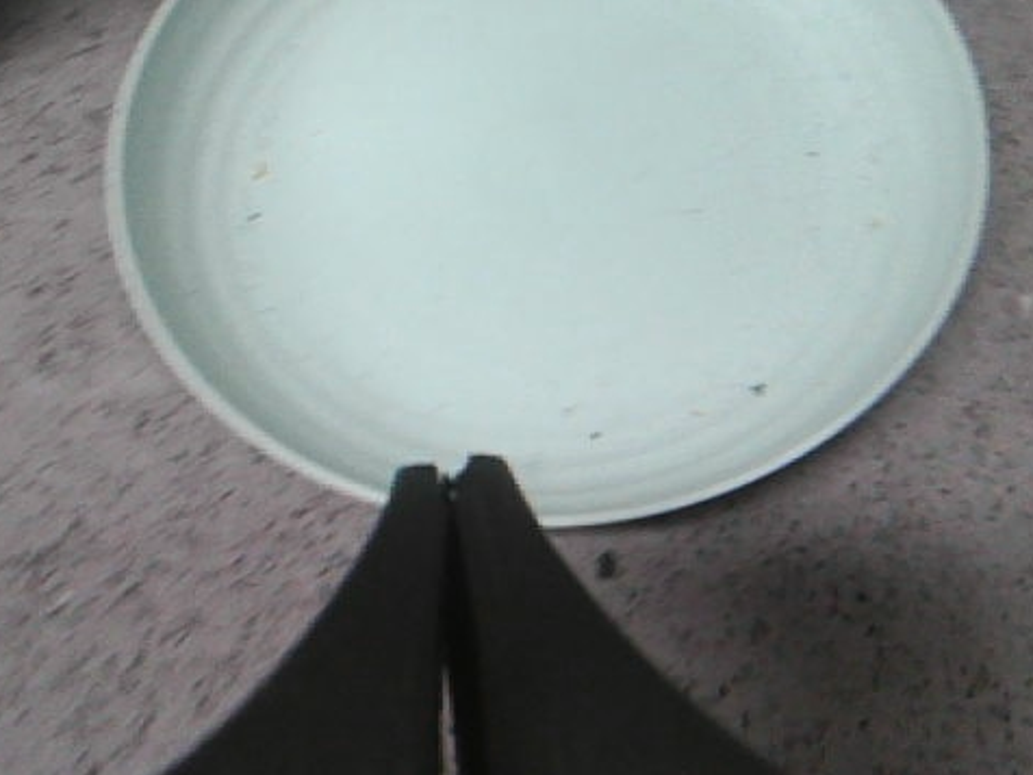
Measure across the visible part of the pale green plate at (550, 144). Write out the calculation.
Physical span ≈ 19.8 cm
Edges: (117, 105), (979, 226)
Span in the image = √((979 − 117)² + (226 − 105)²) = 870 px
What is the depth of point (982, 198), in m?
0.232
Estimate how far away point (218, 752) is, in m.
0.065
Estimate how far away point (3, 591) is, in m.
0.230
